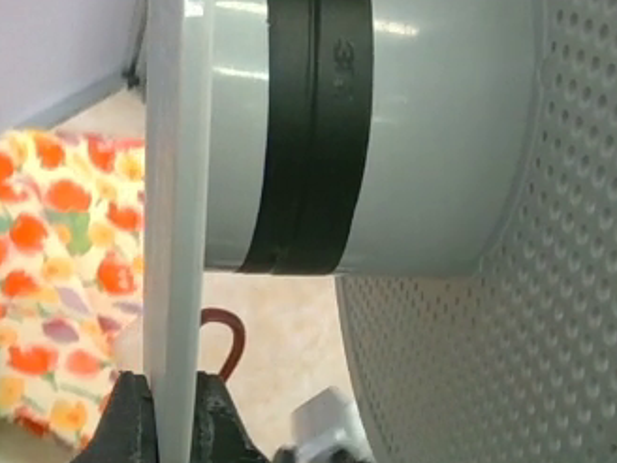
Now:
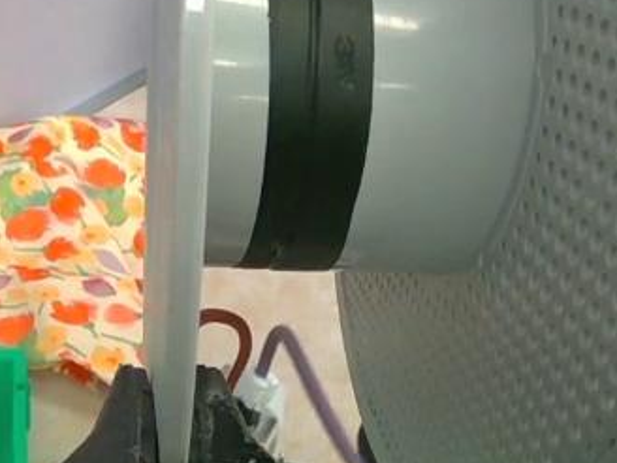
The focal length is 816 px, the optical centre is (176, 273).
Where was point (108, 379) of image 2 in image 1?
[67, 436]
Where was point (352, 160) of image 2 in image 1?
moved
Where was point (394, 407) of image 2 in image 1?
moved
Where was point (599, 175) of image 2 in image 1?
moved
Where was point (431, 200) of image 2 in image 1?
moved
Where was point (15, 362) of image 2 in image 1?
out of view
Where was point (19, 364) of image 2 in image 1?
out of view
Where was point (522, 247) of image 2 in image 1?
moved
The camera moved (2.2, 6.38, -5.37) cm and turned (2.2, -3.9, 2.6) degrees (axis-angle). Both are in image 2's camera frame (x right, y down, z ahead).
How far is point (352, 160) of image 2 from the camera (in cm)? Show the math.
Same point in image 1: it moved, so can't triangulate
Depth ~ 14.0 cm
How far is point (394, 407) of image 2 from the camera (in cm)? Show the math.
Same point in image 1: it moved, so can't triangulate
Depth ~ 18.1 cm
